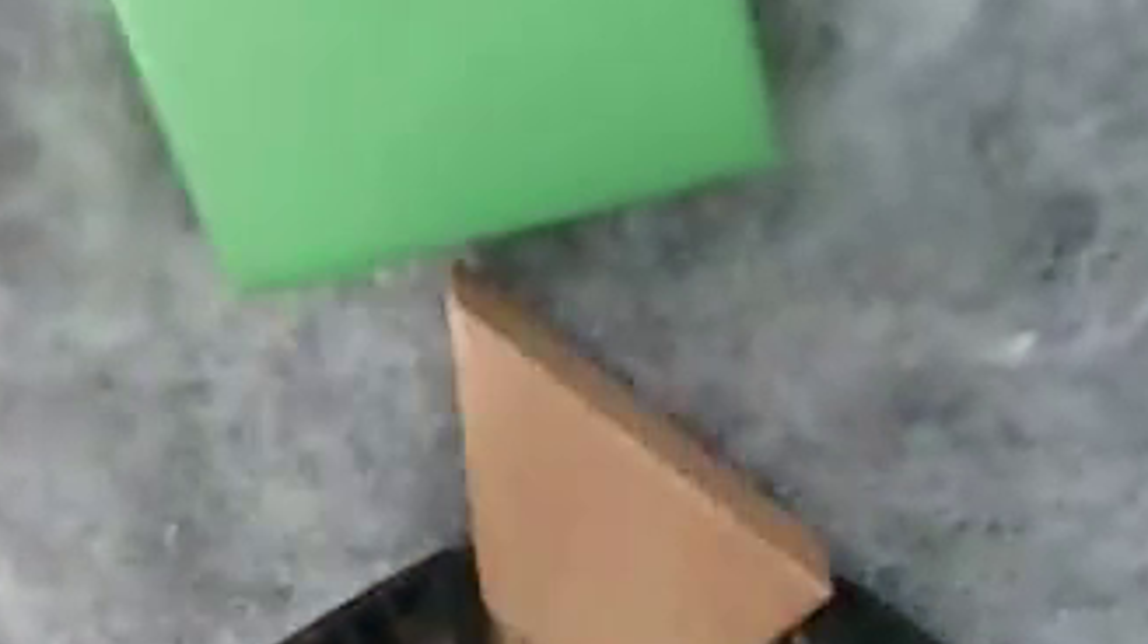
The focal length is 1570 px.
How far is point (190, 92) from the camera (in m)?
0.098
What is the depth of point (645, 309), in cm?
10.8
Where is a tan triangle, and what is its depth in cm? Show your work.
Location: (642, 575)
Opposite edges: (480, 563), (800, 523)
Apparent size = √((800 − 480)² + (563 − 523)²) = 322 px
Physical size ≈ 2.3 cm
Depth = focal length × physical size ÷ apparent size = 1570 × 2.3 ÷ 322 = 11.2 cm
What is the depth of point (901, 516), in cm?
11.4
